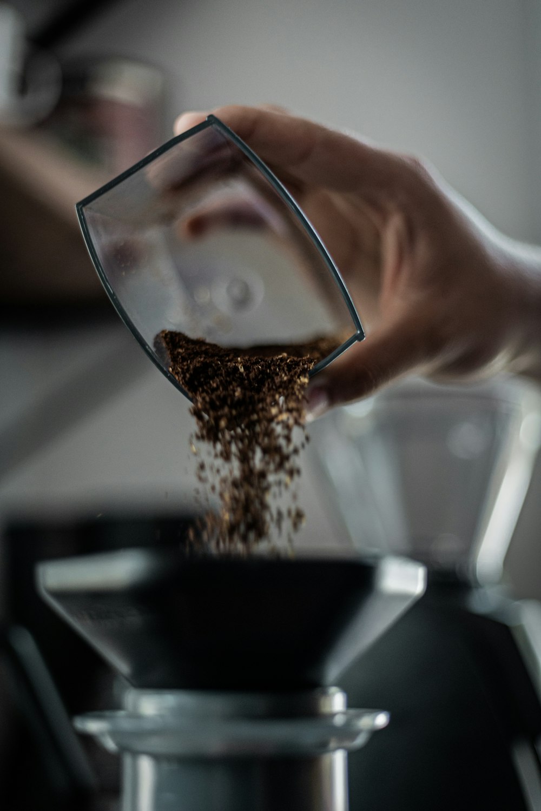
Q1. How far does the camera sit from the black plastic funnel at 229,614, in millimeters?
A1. 324 millimeters

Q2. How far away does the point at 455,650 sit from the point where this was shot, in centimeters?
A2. 41 centimeters

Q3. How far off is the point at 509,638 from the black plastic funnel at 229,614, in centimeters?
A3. 12 centimeters

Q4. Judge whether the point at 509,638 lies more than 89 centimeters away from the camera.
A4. No

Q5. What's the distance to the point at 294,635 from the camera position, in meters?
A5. 0.33 meters

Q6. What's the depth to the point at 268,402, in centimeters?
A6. 36 centimeters

